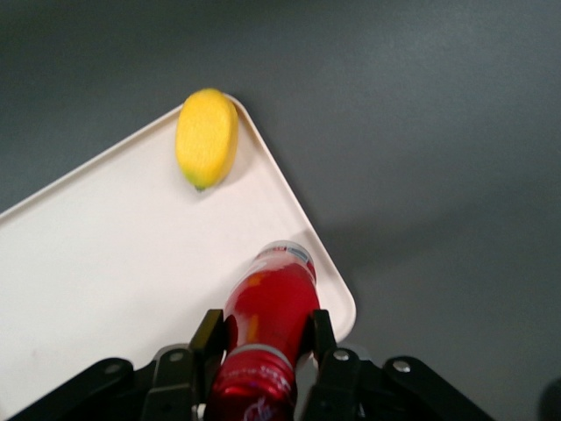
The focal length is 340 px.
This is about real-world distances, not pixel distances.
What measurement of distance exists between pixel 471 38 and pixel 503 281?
9.33 inches

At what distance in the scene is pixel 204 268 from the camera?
325 mm

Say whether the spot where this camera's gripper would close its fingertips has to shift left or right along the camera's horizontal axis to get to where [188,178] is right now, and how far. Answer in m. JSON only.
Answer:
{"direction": "left", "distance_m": 0.071}

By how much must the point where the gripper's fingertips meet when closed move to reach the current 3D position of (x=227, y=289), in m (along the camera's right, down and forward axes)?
(-0.046, 0.023, 0.173)

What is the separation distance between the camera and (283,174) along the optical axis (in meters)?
0.32

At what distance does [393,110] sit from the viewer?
1.038 ft

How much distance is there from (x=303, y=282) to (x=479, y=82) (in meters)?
0.28

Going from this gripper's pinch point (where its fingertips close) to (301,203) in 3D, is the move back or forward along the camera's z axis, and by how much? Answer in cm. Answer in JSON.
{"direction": "forward", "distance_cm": 16.8}

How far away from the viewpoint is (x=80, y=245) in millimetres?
321

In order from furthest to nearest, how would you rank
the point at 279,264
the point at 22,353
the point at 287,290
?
1. the point at 22,353
2. the point at 279,264
3. the point at 287,290

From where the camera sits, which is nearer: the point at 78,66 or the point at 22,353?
the point at 78,66

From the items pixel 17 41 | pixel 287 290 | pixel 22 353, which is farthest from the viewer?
pixel 22 353

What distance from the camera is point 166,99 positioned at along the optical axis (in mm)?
312

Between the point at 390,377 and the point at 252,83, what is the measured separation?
0.28 m

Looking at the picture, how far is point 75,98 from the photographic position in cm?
31.1

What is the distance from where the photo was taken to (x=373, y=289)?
332 millimetres

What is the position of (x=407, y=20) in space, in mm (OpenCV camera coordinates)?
(113, -176, 309)

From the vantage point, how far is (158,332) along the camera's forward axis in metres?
0.33

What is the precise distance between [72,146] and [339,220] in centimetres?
26.2

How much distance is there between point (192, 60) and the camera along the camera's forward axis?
31.0 centimetres

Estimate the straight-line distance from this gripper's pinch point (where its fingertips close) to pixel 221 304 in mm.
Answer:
186

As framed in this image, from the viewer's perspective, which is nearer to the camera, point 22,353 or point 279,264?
point 279,264

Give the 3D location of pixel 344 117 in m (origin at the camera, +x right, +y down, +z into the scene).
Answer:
(0.056, -0.087, 0.316)

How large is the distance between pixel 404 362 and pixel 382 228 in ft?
0.78

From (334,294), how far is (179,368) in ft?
0.80

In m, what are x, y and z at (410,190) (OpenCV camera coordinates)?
(0.121, -0.019, 0.324)
